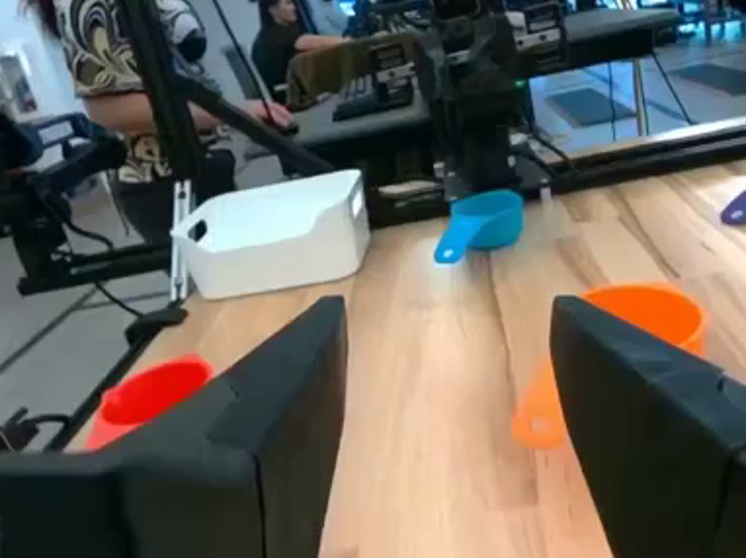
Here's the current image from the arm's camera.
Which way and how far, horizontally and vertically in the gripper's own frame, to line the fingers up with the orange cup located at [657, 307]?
14.9 cm right and 13.6 cm down.
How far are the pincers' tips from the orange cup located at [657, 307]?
Approx. 31.9 cm.
